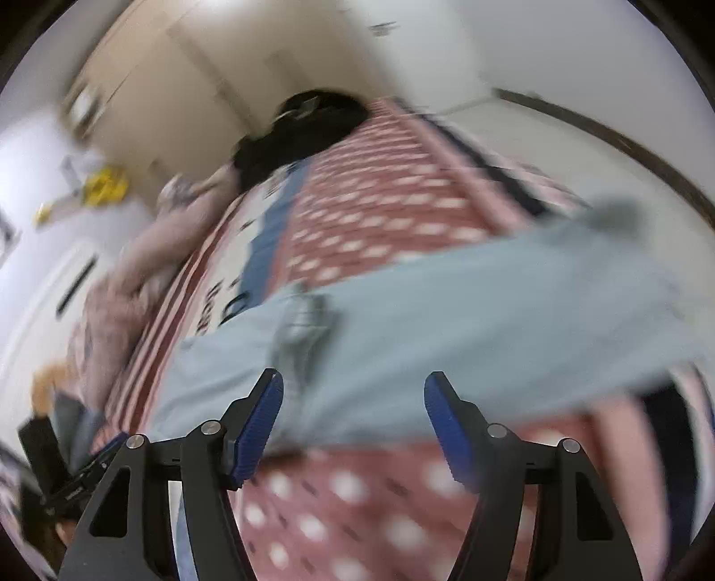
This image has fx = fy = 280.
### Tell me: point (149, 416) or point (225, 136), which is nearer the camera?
point (149, 416)

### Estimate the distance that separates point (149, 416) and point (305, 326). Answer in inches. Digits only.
15

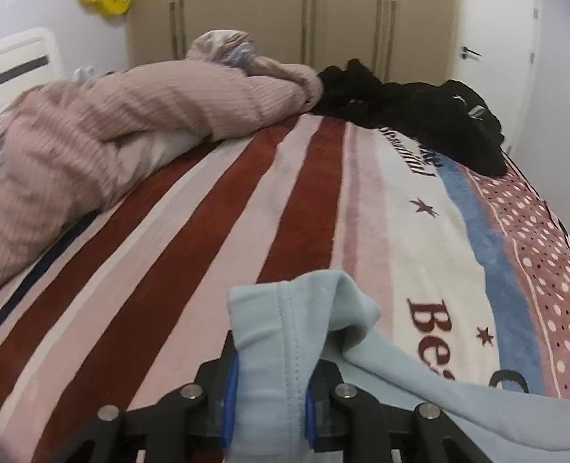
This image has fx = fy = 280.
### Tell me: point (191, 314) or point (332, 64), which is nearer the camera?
point (191, 314)

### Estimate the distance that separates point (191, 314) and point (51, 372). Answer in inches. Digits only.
7

